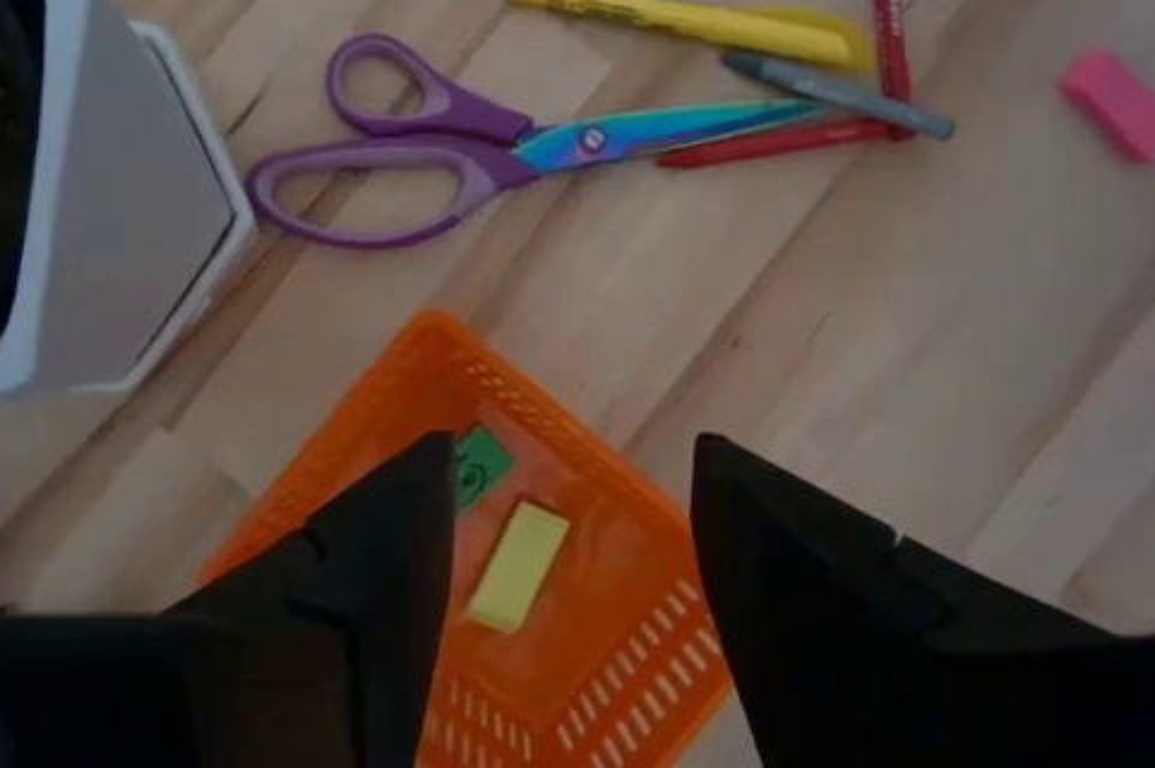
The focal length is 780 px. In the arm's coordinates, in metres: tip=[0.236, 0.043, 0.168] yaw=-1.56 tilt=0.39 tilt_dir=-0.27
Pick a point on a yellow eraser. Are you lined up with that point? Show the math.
Yellow eraser: at (519, 565)
Where the gripper would land: (490, 407)
Error right in the picture ≈ 0.010 m
Error up in the picture ≈ -0.058 m
Picture right, in the arm's axes = (cos(yaw), sin(yaw)) = (cos(-1.56), sin(-1.56)) = (0.011, -1.000)
Picture up, in the arm's axes = (-sin(yaw), cos(yaw)) = (1.000, 0.011)
Move = error right × picture right + error up × picture up = 0.010 × (0.011, -1.000) + (-0.058) × (1.000, 0.011) = (-0.058, -0.011) m
New position = tip + move = (0.236, 0.043) + (-0.058, -0.011) = (0.178, 0.032) m
Length of the move = √((-0.058)² + (-0.011)²) = 0.059 m
Lined up (within 0.02 m)? 0.059 ≥ 0.02, so no
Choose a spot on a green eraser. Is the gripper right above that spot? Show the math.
Green eraser: at (476, 469)
Where the gripper would land: (490, 407)
Error right in the picture ≈ -0.005 m
Error up in the picture ≈ -0.022 m
Picture right, in the arm's axes = (cos(yaw), sin(yaw)) = (cos(-1.56), sin(-1.56)) = (0.011, -1.000)
Picture up, in the arm's axes = (-sin(yaw), cos(yaw)) = (1.000, 0.011)
Move = error right × picture right + error up × picture up = -0.005 × (0.011, -1.000) + (-0.022) × (1.000, 0.011) = (-0.022, 0.005) m
New position = tip + move = (0.236, 0.043) + (-0.022, 0.005) = (0.214, 0.048) m
Length of the move = √((-0.022)² + 0.005²) = 0.023 m
Lined up (within 0.02 m)? 0.023 ≥ 0.02, so no
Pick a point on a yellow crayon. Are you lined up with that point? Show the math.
Yellow crayon: at (687, 18)
Where the gripper would land: (490, 407)
Error right in the picture ≈ 0.072 m
Error up in the picture ≈ 0.140 m
Picture right, in the arm's axes = (cos(yaw), sin(yaw)) = (cos(-1.56), sin(-1.56)) = (0.011, -1.000)
Picture up, in the arm's axes = (-sin(yaw), cos(yaw)) = (1.000, 0.011)
Move = error right × picture right + error up × picture up = 0.072 × (0.011, -1.000) + 0.140 × (1.000, 0.011) = (0.141, -0.070) m
New position = tip + move = (0.236, 0.043) + (0.141, -0.070) = (0.377, -0.027) m
Length of the move = √(0.141² + (-0.070)²) = 0.157 m
Lined up (within 0.02 m)? 0.157 ≥ 0.02, so no
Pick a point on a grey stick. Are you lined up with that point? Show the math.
Grey stick: at (834, 90)
Where the gripper would land: (490, 407)
Error right in the picture ≈ 0.127 m
Error up in the picture ≈ 0.116 m
Picture right, in the arm's axes = (cos(yaw), sin(yaw)) = (cos(-1.56), sin(-1.56)) = (0.011, -1.000)
Picture up, in the arm's axes = (-sin(yaw), cos(yaw)) = (1.000, 0.011)
Move = error right × picture right + error up × picture up = 0.127 × (0.011, -1.000) + 0.116 × (1.000, 0.011) = (0.117, -0.126) m
New position = tip + move = (0.236, 0.043) + (0.117, -0.126) = (0.353, -0.083) m
Length of the move = √(0.117² + (-0.126)²) = 0.172 m
Lined up (within 0.02 m)? 0.172 ≥ 0.02, so no
